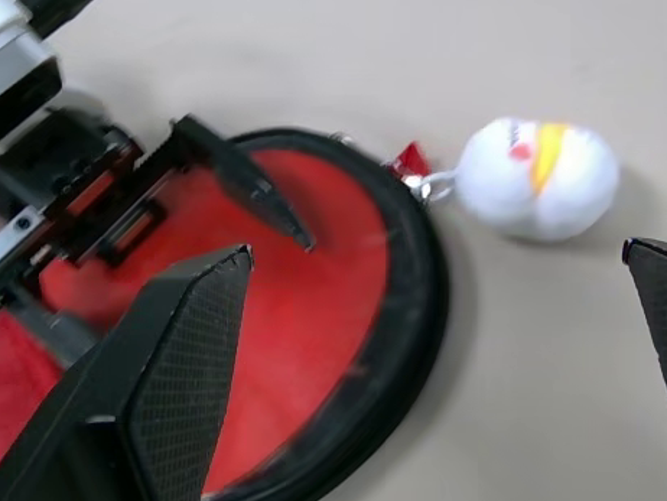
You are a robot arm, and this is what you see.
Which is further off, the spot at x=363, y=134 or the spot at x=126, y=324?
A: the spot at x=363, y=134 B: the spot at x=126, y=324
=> A
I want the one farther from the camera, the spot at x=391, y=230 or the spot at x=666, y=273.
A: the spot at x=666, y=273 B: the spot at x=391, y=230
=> B
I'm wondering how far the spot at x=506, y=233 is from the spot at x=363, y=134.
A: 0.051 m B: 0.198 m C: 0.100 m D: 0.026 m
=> C
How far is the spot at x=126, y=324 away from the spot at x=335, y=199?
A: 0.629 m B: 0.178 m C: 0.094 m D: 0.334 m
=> B
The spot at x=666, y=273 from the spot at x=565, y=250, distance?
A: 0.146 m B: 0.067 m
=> A
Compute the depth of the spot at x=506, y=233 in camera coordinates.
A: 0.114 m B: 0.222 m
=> B
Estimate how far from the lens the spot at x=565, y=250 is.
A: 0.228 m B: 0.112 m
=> A
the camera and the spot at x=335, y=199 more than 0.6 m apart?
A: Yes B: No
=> B
